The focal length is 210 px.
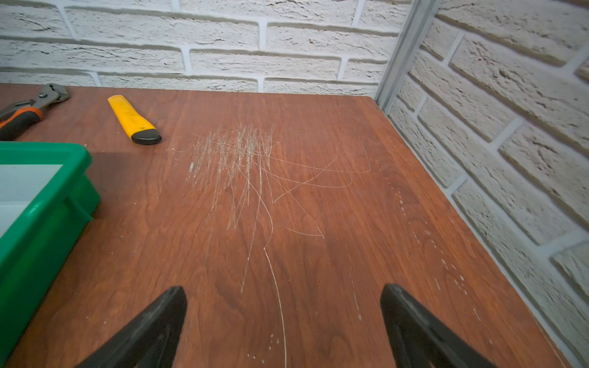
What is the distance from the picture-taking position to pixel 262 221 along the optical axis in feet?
0.768

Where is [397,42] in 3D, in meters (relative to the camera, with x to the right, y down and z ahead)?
(0.216, -0.254, 0.403)

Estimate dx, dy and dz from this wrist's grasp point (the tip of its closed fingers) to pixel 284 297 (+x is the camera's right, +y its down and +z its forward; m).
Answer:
(-0.003, 0.047, 0.092)

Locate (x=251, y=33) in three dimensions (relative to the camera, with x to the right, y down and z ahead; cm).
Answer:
(-6.2, -24.2, 36.2)

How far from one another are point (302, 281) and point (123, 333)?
0.154 m

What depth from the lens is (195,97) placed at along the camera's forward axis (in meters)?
0.392

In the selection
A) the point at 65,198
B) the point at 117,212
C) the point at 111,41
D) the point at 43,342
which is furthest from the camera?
the point at 111,41

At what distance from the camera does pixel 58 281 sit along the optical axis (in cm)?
17.4

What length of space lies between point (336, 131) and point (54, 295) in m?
0.383

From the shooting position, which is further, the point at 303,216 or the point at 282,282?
the point at 303,216

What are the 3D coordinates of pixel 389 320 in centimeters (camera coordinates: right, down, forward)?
(4.6, 5.7, 9.1)

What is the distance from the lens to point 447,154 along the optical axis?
1.041 feet

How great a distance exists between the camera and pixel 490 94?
10.21 inches

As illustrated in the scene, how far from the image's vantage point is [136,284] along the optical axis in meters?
0.179

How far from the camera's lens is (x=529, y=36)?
0.221 meters

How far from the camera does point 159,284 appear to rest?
0.598ft

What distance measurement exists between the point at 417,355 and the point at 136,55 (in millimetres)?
488

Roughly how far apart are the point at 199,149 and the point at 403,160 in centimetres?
32.2

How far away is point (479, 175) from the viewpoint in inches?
10.78

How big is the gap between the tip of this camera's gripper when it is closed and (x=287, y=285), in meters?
0.106

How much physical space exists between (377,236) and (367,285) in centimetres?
5.6

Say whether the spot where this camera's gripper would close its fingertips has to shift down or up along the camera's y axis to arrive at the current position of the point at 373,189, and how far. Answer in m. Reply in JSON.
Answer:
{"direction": "up", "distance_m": 0.041}

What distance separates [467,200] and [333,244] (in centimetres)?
21.4

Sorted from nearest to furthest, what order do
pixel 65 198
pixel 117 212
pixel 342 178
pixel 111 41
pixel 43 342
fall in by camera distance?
pixel 43 342, pixel 65 198, pixel 117 212, pixel 342 178, pixel 111 41

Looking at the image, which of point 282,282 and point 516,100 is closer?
point 282,282

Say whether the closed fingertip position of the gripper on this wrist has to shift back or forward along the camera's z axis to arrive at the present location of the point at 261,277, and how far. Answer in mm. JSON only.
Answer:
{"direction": "forward", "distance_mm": 101}

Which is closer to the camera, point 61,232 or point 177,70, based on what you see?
point 61,232
